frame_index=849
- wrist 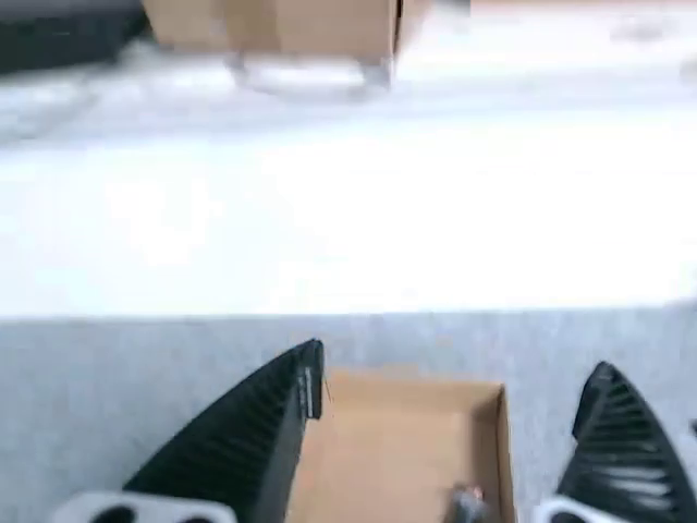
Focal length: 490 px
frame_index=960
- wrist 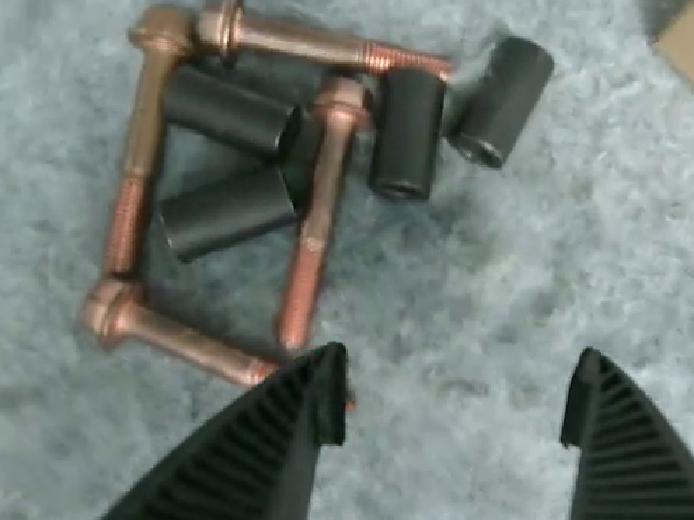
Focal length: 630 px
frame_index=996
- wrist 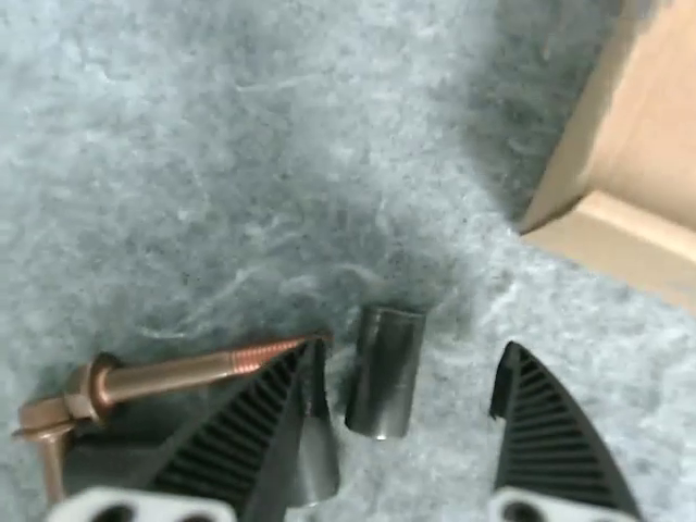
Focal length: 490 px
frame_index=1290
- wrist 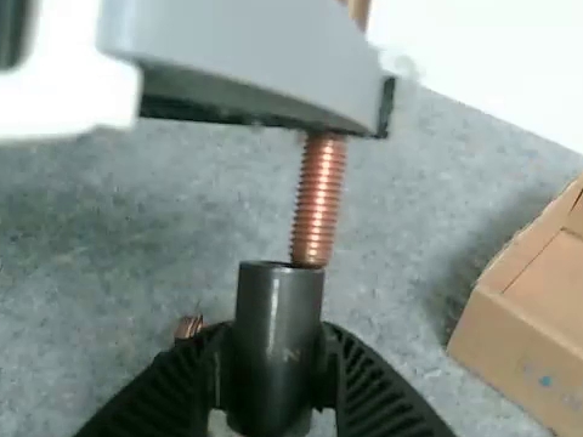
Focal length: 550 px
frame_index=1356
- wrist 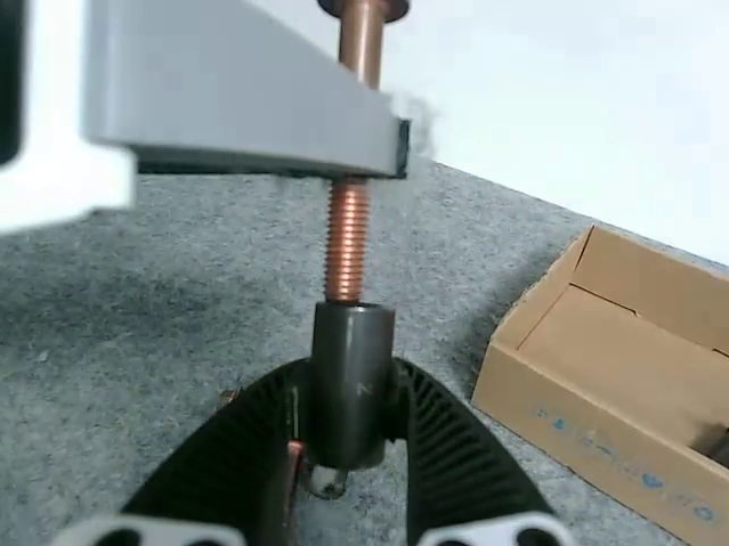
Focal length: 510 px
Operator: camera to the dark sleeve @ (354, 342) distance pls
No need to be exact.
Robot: About 4 inches
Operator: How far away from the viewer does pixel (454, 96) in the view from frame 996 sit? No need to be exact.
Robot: About 6 inches
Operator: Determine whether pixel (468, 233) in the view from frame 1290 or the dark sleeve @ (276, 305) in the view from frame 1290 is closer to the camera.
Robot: The dark sleeve @ (276, 305) in the view from frame 1290
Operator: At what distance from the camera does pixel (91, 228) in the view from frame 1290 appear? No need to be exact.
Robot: About 13 inches
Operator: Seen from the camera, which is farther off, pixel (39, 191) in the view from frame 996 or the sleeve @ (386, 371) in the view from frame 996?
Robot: Pixel (39, 191) in the view from frame 996
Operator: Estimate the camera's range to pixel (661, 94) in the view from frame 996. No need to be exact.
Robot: About 6 inches
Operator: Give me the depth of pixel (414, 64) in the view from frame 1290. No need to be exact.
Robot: About 20 inches
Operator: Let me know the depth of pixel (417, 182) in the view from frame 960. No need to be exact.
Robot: About 7 inches
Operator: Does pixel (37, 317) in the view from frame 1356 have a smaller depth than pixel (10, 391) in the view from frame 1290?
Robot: No
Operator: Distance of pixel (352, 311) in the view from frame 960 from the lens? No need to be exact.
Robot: About 7 inches
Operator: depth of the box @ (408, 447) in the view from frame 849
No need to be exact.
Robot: About 16 inches
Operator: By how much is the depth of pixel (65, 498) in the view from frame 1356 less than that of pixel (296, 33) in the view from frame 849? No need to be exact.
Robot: 4 inches
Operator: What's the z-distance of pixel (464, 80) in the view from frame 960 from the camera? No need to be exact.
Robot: About 7 inches
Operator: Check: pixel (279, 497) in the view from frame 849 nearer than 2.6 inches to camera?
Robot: No
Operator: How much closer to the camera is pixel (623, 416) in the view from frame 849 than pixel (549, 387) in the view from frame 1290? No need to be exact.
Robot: 6 inches
